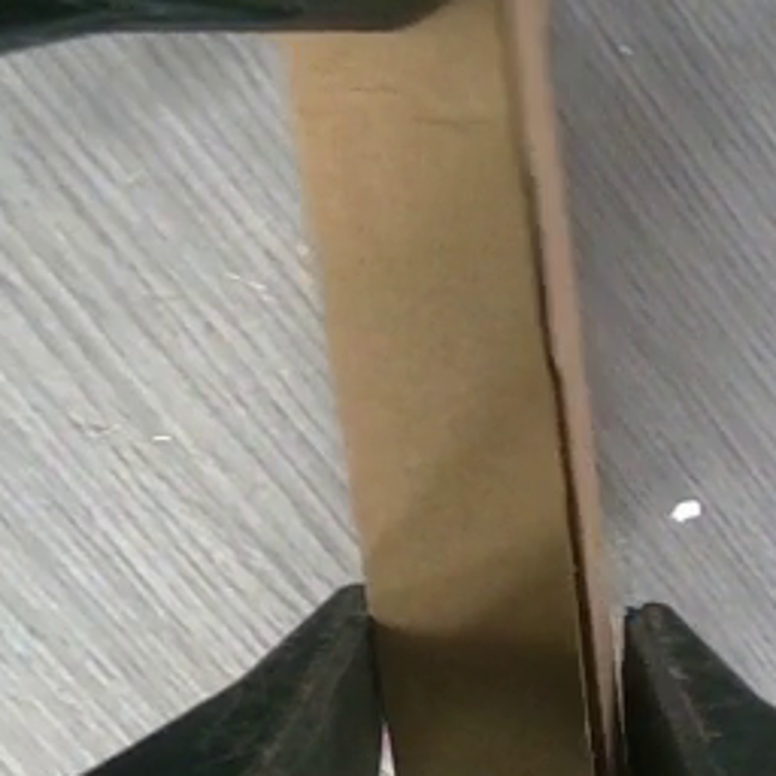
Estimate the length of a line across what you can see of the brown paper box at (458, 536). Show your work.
Real size ≈ 2.4 cm
Endpoints: (366, 546), (595, 523)
Size in the image = sqrt((595 - 366)^2 + (546 - 523)^2) = 230 px
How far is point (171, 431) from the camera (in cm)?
20.4
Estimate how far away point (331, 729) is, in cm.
10.9
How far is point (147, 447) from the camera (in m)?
0.205
